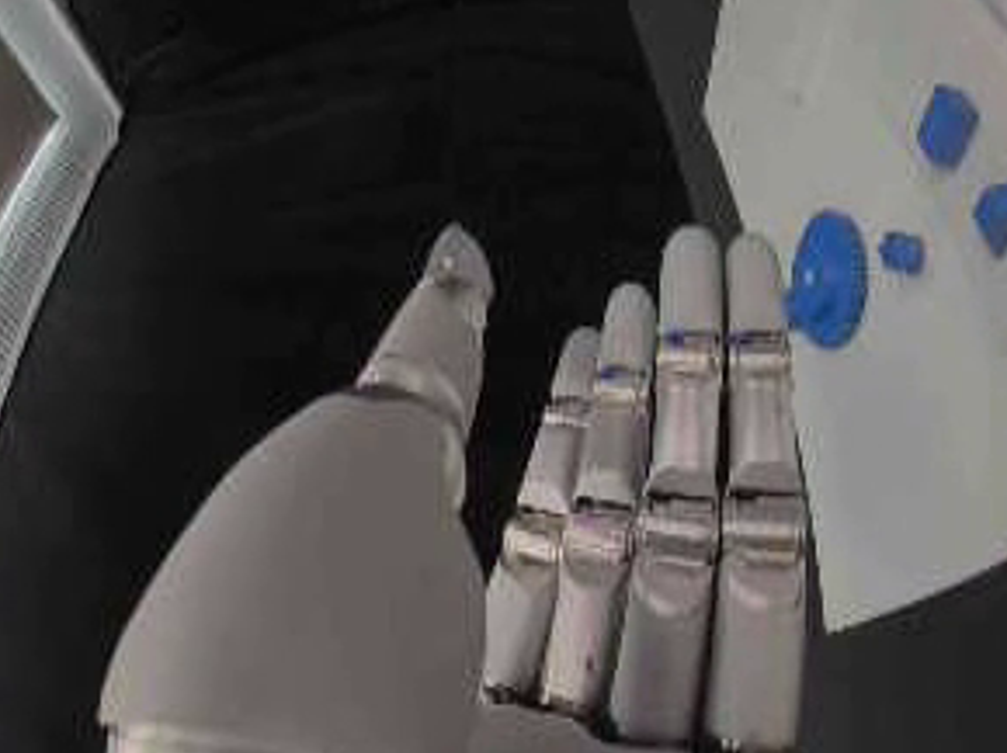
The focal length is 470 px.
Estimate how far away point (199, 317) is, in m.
0.990
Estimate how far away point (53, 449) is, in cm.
100.5
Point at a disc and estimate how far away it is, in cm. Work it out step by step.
Position in the image: (824, 275)
Edge pixels: (828, 209), (828, 348)
Size in the image = 348 - 209 = 139 px
Real size ≈ 5.9 cm
Distance from the camera = focal length · real size / size in the image = 470 · 5.9 / 139 = 19.9 cm
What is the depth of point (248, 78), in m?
1.300
